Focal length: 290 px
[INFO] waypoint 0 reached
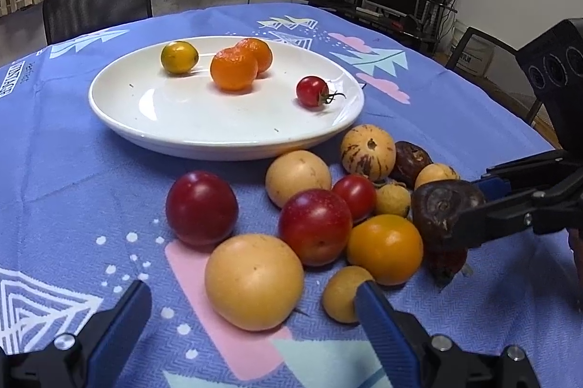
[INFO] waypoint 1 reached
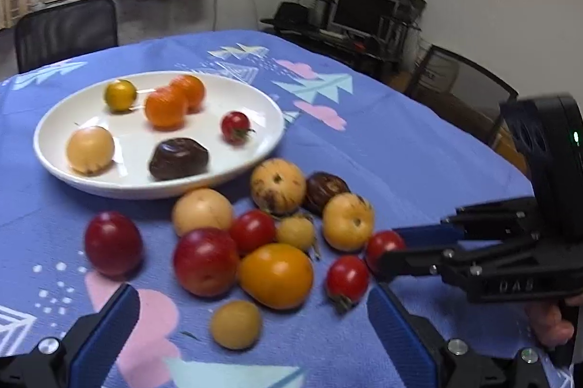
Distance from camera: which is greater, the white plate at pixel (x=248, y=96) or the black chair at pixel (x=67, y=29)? black chair
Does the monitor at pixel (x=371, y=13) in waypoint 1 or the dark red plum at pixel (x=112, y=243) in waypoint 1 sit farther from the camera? monitor
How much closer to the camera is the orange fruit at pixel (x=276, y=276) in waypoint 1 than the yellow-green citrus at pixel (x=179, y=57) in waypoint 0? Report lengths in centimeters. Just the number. 12.9
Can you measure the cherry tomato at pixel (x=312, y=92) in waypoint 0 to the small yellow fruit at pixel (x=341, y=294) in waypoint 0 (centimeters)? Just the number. 18.7
